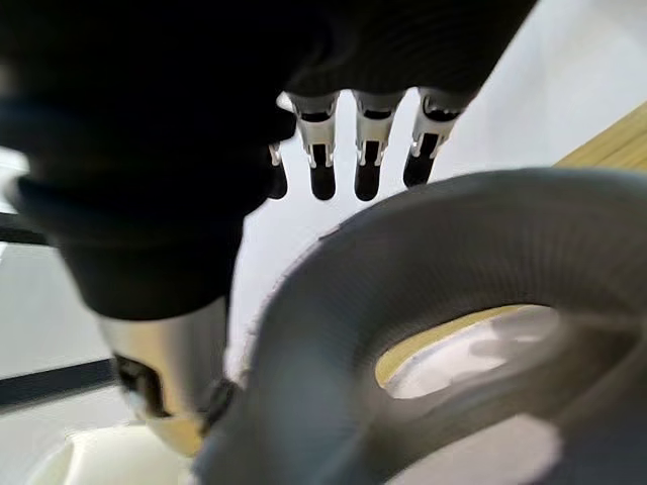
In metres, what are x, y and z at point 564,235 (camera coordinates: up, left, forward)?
(0.006, -0.069, 0.086)

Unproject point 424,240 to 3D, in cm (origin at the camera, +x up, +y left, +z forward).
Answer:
(0.4, -3.2, 8.8)

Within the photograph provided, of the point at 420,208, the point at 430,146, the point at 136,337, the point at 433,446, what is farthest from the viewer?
the point at 433,446

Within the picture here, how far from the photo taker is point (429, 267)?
9.1cm

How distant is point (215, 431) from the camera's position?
71 millimetres

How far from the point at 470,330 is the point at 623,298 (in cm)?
4.5

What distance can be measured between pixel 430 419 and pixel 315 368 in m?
0.092

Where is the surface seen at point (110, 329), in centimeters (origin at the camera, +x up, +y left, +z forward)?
(-1.4, 3.8, 6.2)

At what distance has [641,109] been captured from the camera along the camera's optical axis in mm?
173

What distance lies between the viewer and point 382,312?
0.095m

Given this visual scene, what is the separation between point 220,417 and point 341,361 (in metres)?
0.037

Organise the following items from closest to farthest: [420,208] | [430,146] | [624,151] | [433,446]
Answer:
[420,208], [430,146], [433,446], [624,151]

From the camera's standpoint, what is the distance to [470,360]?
15.3cm

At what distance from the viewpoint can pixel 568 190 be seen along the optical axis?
0.082m

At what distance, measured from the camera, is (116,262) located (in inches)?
2.20

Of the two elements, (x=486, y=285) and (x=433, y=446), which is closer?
(x=486, y=285)

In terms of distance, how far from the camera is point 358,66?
0.212ft

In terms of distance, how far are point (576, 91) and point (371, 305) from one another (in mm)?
206

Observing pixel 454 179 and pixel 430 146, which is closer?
pixel 454 179

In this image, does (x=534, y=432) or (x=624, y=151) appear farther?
(x=624, y=151)

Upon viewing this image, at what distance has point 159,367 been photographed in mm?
64

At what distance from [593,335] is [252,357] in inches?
4.14

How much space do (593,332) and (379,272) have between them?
73mm
